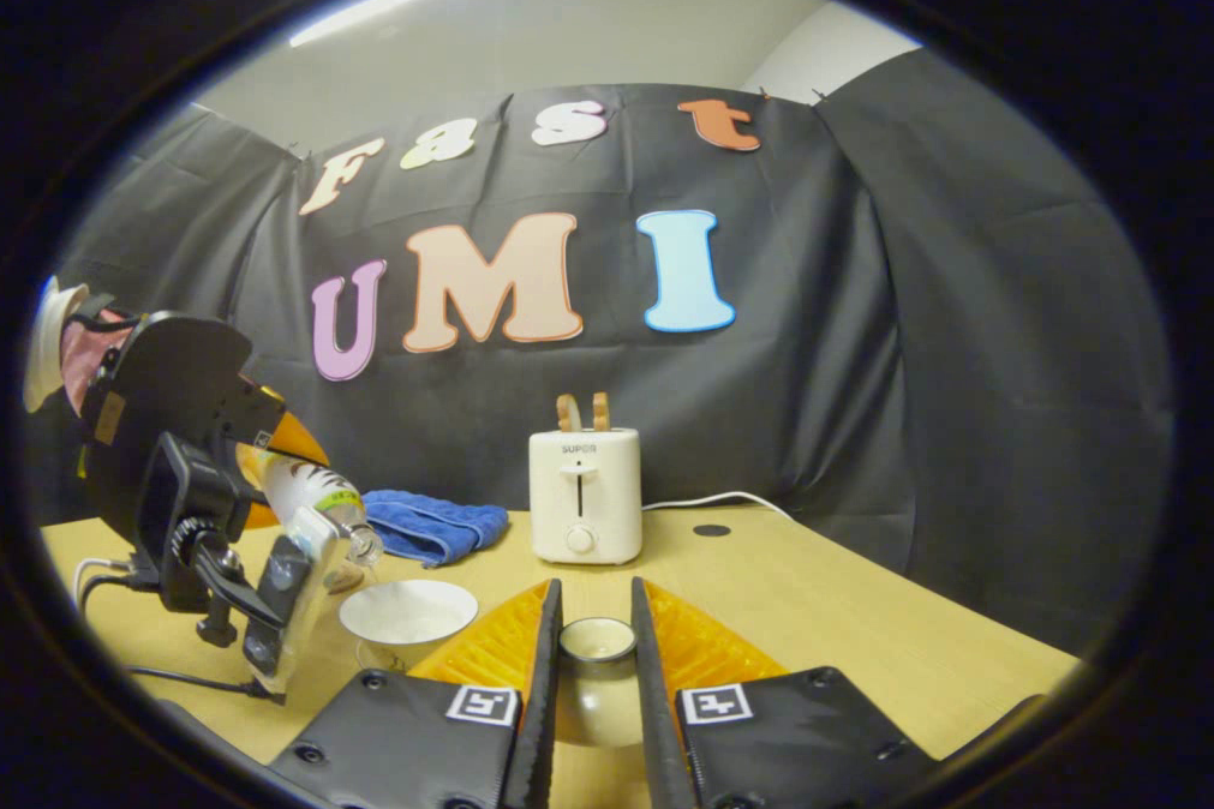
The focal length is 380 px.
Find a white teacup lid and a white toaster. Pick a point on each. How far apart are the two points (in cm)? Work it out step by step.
White teacup lid: pixel (597, 683), depth: about 9.4 cm
White toaster: pixel (585, 495), depth: about 44.6 cm
Offset in the image plane: about 1.7 cm
Depth offset = 44.6 - 9.4 = 35.2 cm
Straight-line distance = sqrt(offset in the image plane^2 + depth offset^2) = sqrt(1.7^2 + 35.2^2) = 35.2 cm
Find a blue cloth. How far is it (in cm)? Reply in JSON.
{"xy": [429, 525], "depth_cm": 47.4}
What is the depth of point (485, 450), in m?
0.788
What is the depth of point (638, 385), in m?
0.755
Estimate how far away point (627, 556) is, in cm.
44.8
